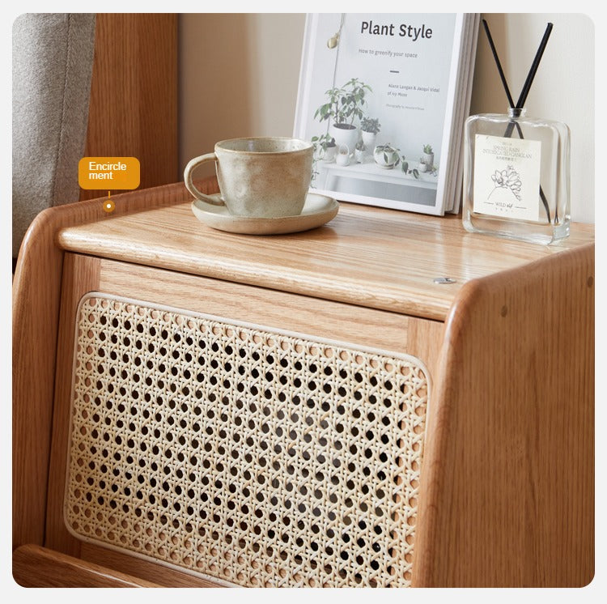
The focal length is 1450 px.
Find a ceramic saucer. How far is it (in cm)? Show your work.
Location: (268, 225)
Edges: (198, 219), (336, 214)
Span in pixels = sqrt((336 - 198)**2 + (219 - 214)**2) = 138 px
True span ~ 13.5 cm
Distance from the camera = focal length * true span / span in pixels = 1450 * 13.5 / 138 = 141.8 cm
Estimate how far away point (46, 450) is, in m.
1.466
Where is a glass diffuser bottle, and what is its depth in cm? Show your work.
Location: (517, 177)
Edges: (503, 116), (530, 240)
Span in pixels = sqrt((530 - 503)**2 + (240 - 116)**2) = 127 px
True span ~ 12.6 cm
Distance from the camera = focal length * true span / span in pixels = 1450 * 12.6 / 127 = 143.9 cm
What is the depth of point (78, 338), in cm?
143.9
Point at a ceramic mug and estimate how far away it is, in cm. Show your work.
Location: (258, 176)
Edges: (184, 177), (310, 174)
Span in pixels = sqrt((310 - 184)**2 + (177 - 174)**2) = 126 px
True span ~ 12.3 cm
Distance from the camera = focal length * true span / span in pixels = 1450 * 12.3 / 126 = 141.5 cm
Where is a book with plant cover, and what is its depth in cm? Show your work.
Location: (387, 107)
Edges: (384, 13), (392, 207)
Span in pixels = sqrt((392 - 384)**2 + (207 - 13)**2) = 194 px
True span ~ 20.8 cm
Distance from the camera = focal length * true span / span in pixels = 1450 * 20.8 / 194 = 155.5 cm
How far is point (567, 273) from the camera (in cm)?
131.5
